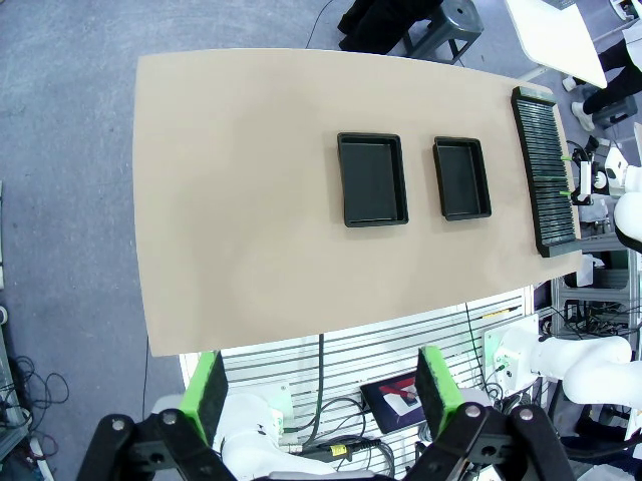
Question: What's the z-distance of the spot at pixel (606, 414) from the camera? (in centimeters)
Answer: Somewhere near 214.6 centimeters.

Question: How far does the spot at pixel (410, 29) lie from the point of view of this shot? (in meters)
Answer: The camera is 1.753 meters from the spot at pixel (410, 29).

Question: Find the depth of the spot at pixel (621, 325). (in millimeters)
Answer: Maybe 1711 millimeters.

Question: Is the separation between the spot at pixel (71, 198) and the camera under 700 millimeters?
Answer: No.

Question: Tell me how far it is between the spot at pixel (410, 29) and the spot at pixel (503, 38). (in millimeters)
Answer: 926 millimeters

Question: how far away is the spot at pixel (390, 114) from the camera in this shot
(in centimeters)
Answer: 75.5 centimeters from the camera.

